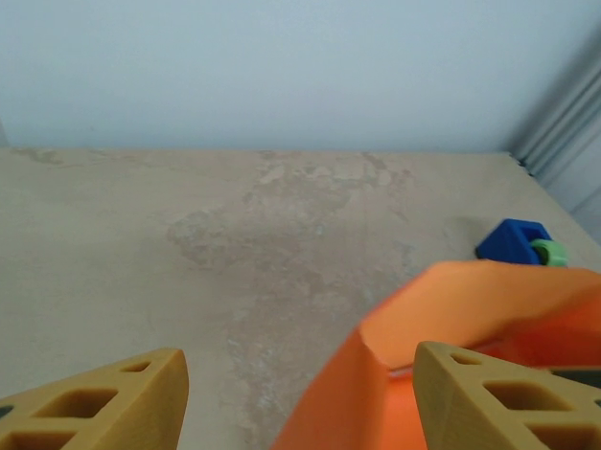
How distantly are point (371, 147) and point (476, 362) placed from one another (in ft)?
2.079

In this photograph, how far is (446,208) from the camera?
564mm

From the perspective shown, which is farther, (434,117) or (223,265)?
(434,117)

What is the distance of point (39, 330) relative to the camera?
0.297m

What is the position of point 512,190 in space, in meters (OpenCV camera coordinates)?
(0.371, -0.061, 0.655)

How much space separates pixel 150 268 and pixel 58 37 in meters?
0.275

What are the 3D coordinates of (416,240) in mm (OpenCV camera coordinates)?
(154, 21, 497)

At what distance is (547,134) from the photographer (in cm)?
75.3

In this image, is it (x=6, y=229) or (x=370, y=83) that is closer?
(x=6, y=229)

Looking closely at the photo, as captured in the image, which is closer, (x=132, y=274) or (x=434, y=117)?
(x=132, y=274)

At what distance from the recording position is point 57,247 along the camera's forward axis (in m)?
0.350

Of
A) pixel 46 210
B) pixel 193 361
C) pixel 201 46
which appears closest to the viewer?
pixel 193 361

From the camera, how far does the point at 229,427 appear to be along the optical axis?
0.949ft

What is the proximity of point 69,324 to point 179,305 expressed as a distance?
0.090m

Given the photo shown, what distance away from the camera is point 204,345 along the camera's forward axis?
0.327 metres

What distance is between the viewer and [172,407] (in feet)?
0.278

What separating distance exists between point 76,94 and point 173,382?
480mm

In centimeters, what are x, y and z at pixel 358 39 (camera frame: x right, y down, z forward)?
(8.0, -25.6, 51.4)

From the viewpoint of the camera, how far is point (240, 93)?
51.5 cm

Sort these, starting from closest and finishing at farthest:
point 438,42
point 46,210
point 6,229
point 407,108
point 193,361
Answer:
point 193,361 → point 6,229 → point 46,210 → point 438,42 → point 407,108

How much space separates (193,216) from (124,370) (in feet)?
1.166

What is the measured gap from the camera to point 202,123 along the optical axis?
20.92 inches

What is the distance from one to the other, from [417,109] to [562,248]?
33.2 centimetres
